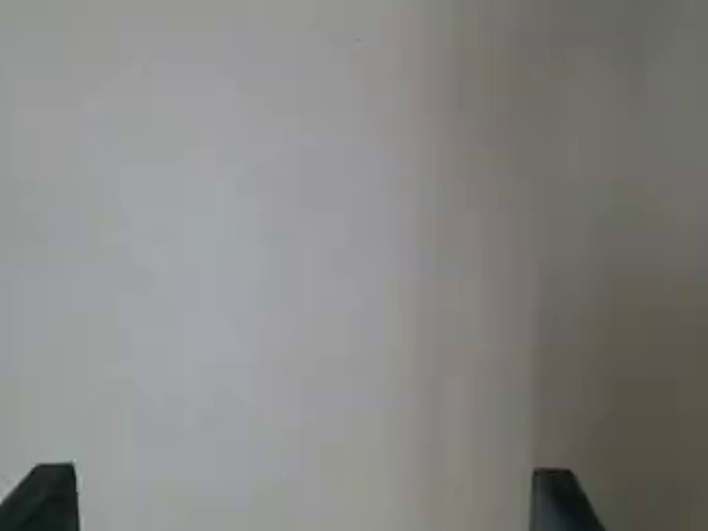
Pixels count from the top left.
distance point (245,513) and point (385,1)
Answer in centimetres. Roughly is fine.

41 cm or so.

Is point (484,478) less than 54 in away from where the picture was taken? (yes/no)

yes

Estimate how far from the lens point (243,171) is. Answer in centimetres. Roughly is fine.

Looks like 58 cm.

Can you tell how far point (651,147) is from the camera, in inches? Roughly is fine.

The camera is 22 in from point (651,147).

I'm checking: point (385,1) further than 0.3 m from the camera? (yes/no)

yes

